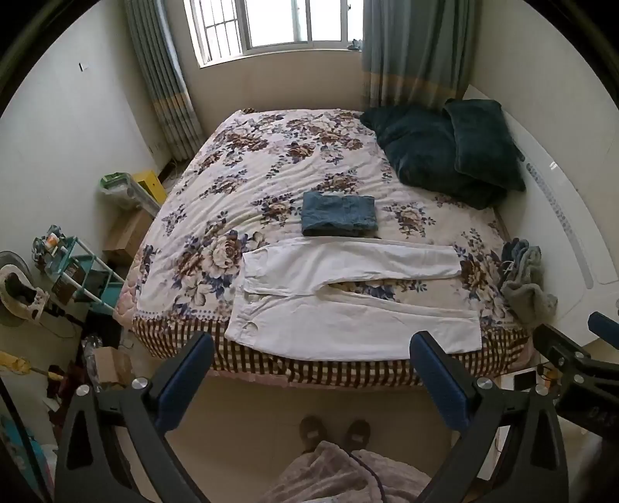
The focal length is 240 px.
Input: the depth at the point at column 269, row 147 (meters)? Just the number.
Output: 1.196
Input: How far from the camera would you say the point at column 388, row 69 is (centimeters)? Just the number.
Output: 115.7
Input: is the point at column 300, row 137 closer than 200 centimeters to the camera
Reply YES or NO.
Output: YES
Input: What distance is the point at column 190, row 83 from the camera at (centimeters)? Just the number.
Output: 146.7
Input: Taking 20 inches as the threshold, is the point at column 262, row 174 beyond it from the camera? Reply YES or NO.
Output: YES
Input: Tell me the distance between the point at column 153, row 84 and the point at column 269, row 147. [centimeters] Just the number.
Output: 146.8
